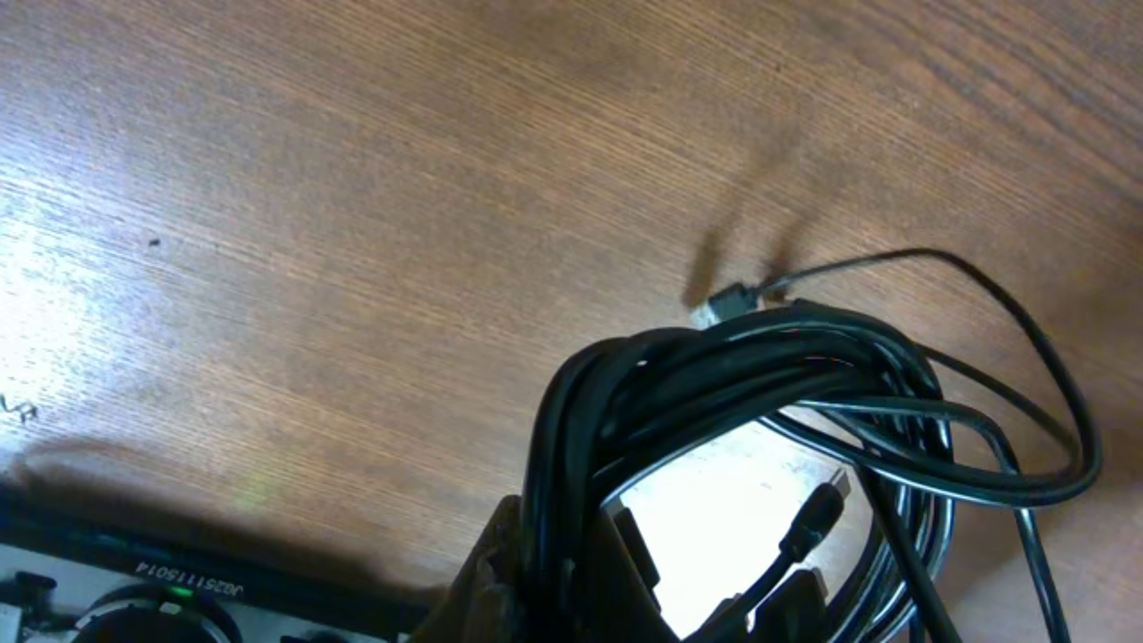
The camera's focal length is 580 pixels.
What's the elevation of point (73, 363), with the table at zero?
0 cm
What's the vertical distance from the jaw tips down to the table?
17 cm
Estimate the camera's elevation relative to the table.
24 cm
